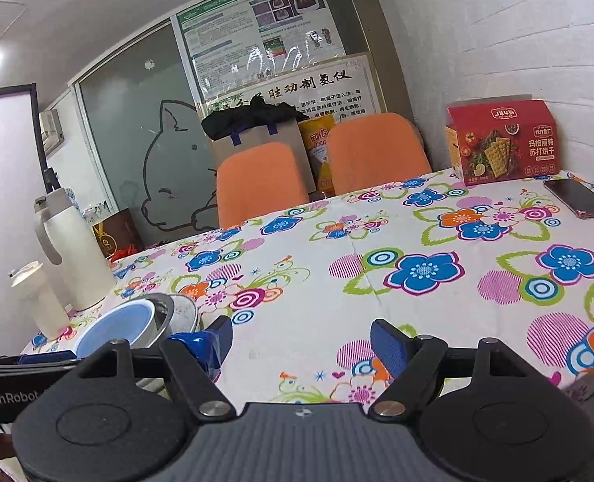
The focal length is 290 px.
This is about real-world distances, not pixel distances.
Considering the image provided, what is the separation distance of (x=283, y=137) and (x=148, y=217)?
3.553ft

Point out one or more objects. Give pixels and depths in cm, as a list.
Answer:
- blue bowl (113, 328): 29.7 cm

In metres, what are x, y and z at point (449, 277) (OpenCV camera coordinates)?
(0.165, 0.039, 0.292)

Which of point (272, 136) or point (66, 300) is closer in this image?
point (66, 300)

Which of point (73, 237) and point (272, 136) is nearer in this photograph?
point (73, 237)

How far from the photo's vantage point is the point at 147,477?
3.3cm

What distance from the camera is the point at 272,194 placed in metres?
1.107

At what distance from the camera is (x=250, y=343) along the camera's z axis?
295 mm

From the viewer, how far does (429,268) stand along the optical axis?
0.319m

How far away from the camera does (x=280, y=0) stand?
1.207 meters

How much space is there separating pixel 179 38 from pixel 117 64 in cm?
48.7

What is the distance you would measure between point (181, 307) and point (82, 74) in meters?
2.098

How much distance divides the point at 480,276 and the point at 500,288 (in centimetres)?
3.1

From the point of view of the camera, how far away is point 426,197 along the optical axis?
1.703 ft

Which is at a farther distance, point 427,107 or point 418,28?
point 427,107

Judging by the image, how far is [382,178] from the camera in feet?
3.500

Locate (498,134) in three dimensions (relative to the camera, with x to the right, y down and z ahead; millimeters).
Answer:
(380, -206, 446)

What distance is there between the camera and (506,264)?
0.270m
